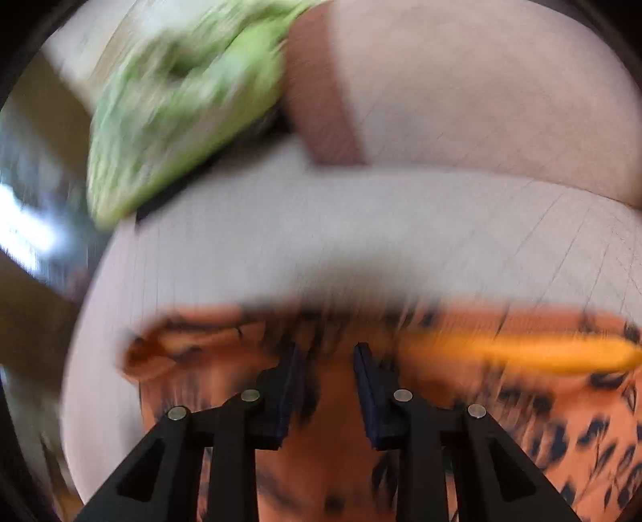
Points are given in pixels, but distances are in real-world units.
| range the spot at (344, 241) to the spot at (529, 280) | 6.1 in |
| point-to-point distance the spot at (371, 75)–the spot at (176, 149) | 7.9 in |
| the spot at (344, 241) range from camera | 8.2 in |
